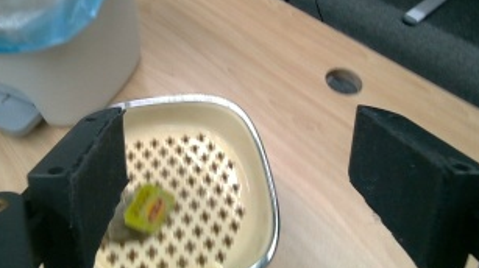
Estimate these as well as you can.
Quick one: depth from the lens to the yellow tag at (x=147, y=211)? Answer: About 21.9 centimeters
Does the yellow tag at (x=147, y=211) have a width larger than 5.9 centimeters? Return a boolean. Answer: False
